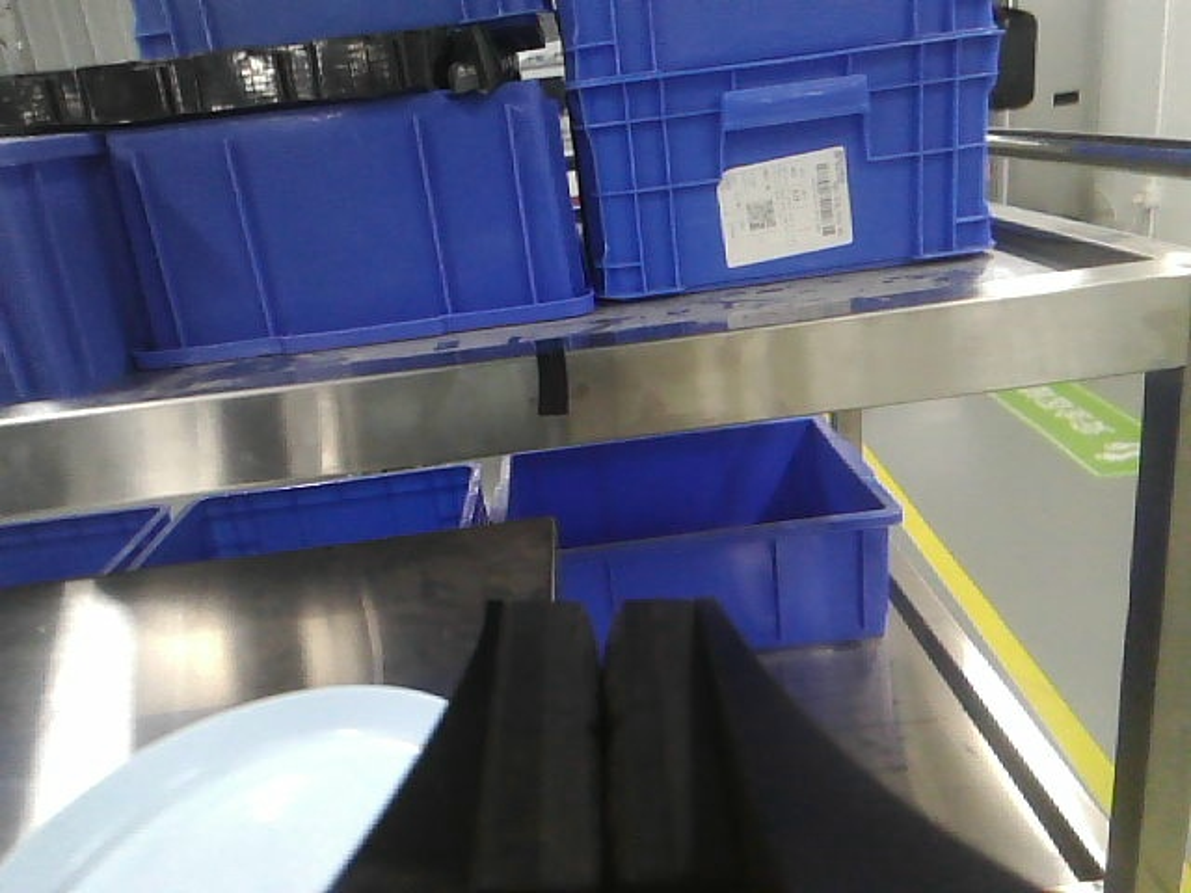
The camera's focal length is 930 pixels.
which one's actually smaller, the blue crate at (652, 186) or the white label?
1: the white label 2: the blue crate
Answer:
1
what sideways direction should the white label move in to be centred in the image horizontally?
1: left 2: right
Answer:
1
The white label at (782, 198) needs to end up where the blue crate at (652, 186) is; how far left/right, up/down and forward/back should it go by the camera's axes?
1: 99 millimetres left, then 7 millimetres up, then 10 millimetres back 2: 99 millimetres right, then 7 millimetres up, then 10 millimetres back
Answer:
1
